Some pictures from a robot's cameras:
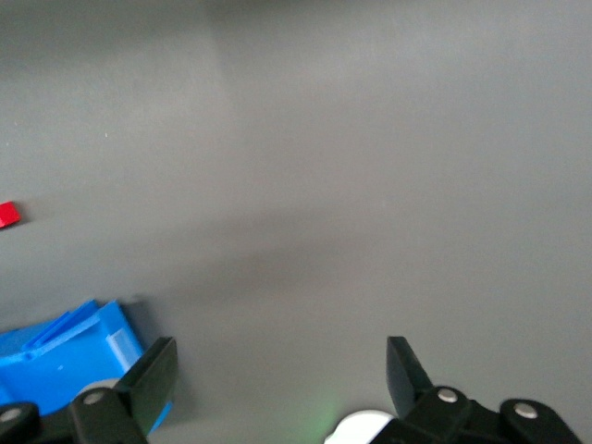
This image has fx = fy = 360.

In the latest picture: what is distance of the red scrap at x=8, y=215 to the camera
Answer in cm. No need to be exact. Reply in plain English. About 60 cm.
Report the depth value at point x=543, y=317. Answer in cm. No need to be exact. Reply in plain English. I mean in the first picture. It's roughly 62 cm from the lens.
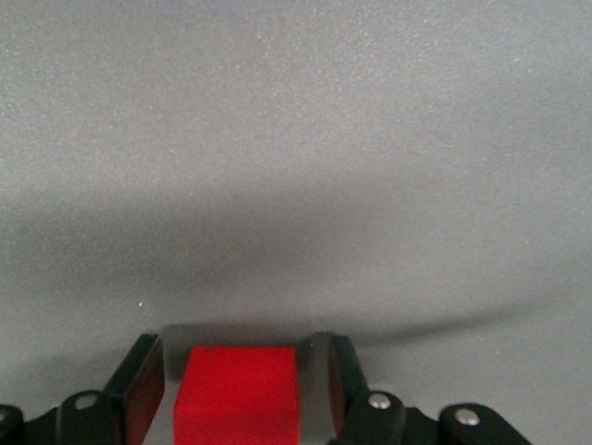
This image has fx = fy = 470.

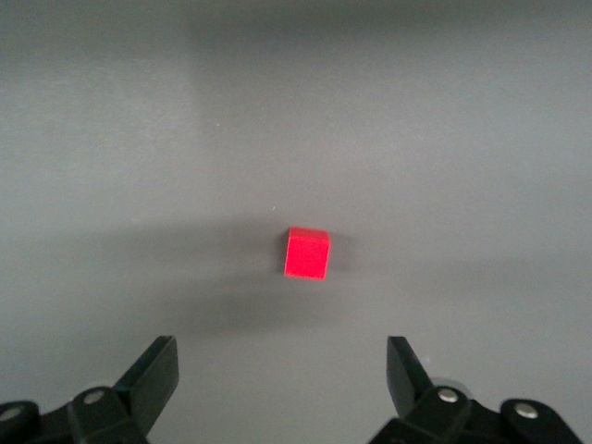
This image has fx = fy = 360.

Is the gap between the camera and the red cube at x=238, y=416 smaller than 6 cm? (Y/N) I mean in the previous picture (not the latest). N.
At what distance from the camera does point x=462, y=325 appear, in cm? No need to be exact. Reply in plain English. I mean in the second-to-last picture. Point x=462, y=325 sits about 16 cm away.
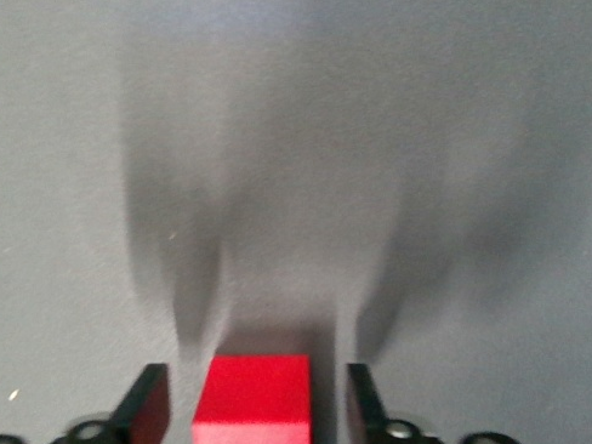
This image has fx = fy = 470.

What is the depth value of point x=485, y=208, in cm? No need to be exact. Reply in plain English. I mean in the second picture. Close to 15 cm.
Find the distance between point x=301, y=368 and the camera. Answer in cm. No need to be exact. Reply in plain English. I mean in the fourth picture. I'd say 16 cm.
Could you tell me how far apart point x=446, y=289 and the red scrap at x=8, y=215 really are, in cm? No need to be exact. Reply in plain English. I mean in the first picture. Looks like 76 cm.
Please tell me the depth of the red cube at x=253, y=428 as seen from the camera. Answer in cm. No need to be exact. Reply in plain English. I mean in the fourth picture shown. Somewhere near 13 cm.
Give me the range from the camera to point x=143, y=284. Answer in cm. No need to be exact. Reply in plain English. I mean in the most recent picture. Roughly 16 cm from the viewpoint.
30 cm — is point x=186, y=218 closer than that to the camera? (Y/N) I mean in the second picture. Y.
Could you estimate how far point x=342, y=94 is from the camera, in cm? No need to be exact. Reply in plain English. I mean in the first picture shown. It's roughly 52 cm from the lens.
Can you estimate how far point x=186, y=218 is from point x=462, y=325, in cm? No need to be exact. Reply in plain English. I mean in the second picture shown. Best guess: 10 cm.
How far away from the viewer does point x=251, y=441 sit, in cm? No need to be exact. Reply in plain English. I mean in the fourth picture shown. Around 13 cm.
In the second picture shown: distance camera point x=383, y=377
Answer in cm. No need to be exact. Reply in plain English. 16 cm from the camera.
